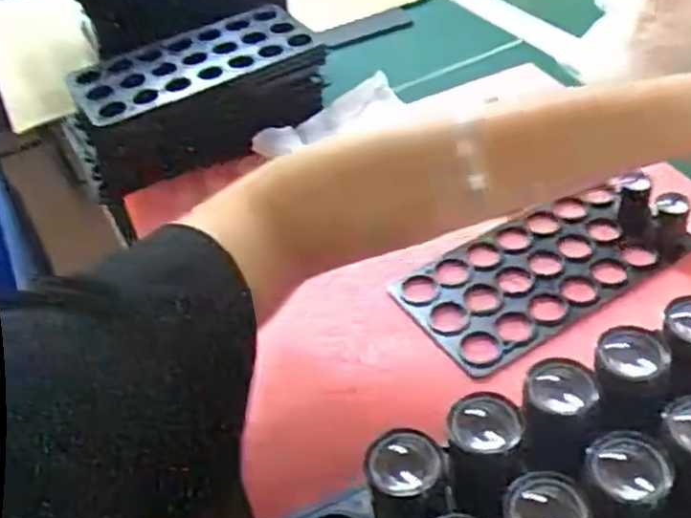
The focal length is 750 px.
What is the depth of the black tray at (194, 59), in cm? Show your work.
Edges: (75, 104), (301, 24)
Real size ≈ 19.6 cm
Apparent size = sqrt((301 - 75)^2 + (104 - 24)^2) = 240 px
Depth = focal length * real size / apparent size = 750 * 19.6 / 240 = 61.3 cm
